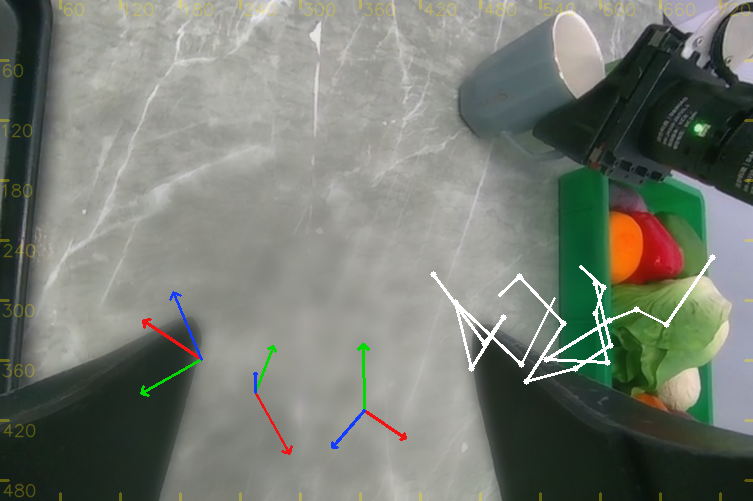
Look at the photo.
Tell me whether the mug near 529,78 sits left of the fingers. no
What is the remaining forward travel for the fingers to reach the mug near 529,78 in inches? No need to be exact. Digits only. 12
